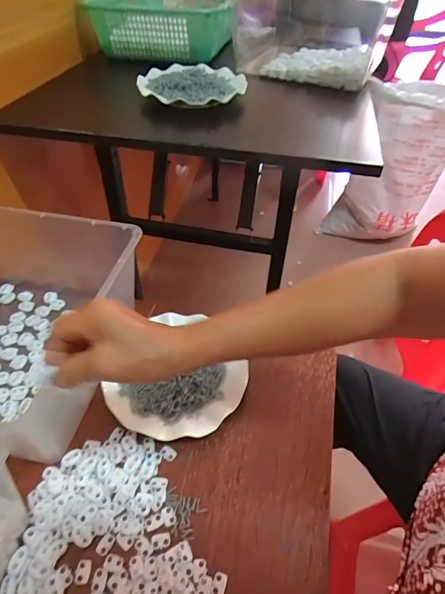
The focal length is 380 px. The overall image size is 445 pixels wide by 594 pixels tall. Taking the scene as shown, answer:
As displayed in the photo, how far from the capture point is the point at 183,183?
1.80 m

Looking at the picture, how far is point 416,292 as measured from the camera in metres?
0.30

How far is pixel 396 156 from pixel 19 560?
144.7 centimetres

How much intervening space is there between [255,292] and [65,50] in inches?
43.37

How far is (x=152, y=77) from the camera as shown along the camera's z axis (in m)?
0.70

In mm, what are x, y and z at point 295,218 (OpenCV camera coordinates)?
(342, -366, 1769)

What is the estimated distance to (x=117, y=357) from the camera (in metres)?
0.29

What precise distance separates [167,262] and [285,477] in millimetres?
1248

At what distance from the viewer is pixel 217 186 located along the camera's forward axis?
5.997ft

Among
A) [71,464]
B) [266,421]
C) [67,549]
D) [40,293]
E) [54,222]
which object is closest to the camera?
[67,549]

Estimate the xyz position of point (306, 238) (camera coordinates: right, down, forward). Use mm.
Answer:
(411, -288, 1854)

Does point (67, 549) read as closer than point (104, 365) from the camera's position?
No

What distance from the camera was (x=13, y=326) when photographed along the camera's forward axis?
570 millimetres

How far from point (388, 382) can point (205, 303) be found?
1203mm

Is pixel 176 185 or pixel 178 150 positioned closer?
pixel 178 150

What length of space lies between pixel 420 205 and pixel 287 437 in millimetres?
1344

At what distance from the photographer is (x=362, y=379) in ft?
1.86

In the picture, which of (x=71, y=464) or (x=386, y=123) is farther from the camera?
(x=386, y=123)

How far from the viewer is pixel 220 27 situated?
0.82 meters

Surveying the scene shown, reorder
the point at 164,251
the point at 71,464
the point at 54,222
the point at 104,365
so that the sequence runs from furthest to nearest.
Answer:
1. the point at 164,251
2. the point at 54,222
3. the point at 71,464
4. the point at 104,365

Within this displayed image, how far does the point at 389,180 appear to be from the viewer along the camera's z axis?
1.36 m

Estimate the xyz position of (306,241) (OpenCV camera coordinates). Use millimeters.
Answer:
(416, -272, 1875)

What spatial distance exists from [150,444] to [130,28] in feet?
2.63
